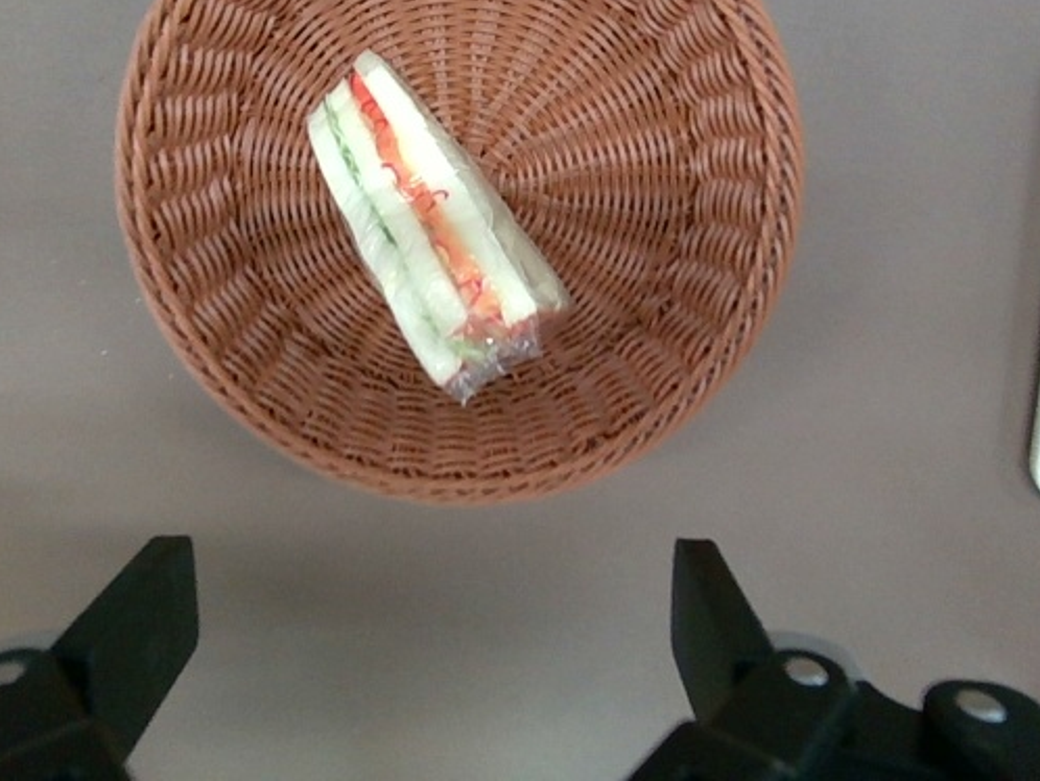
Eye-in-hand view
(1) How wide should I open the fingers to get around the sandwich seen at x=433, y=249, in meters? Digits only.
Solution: 0.057
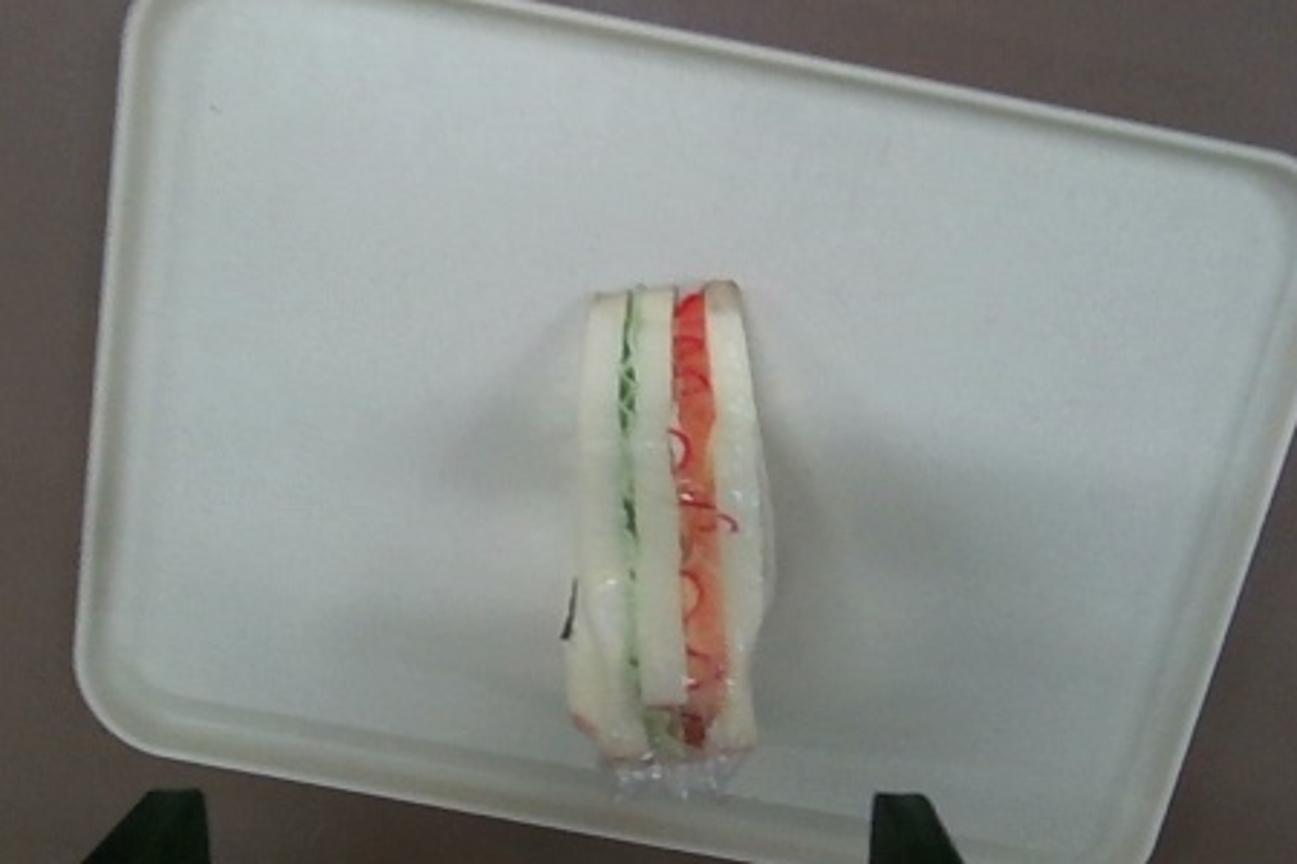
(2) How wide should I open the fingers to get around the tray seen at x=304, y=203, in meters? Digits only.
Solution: 0.267
